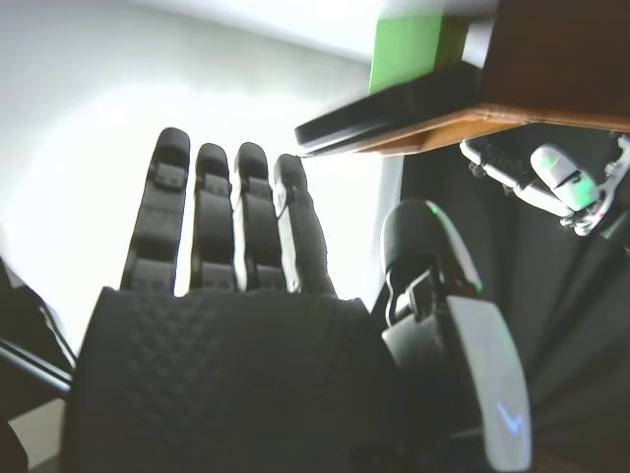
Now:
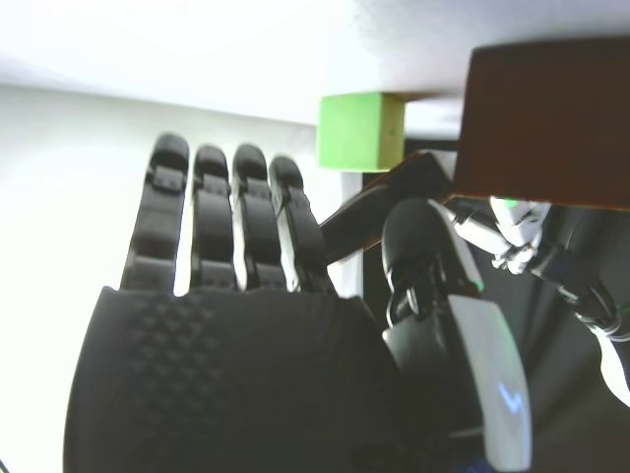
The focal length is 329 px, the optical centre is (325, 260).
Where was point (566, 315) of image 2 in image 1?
[602, 294]
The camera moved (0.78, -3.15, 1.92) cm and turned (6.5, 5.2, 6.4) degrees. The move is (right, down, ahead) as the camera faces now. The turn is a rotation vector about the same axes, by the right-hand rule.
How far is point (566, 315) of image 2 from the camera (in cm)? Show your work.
In image 1: (602, 294)
Lens distortion: too large to triangulate
Depth ~ 69.3 cm
